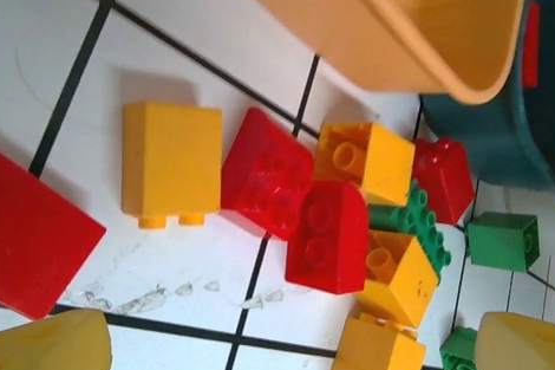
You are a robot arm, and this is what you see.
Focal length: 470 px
From the camera, which is not to the right of the other, the red block at (2,237) or the orange-yellow block at (171,142)?
Answer:
the red block
Which direction, right or left as seen in the image, should the orange-yellow block at (171,142) be nudged to get it farther from the red block at (2,237)?
Answer:
right
If the robot was trying to centre the teal bowl at (528,140), did its aim overshoot to the right?
Answer:
no
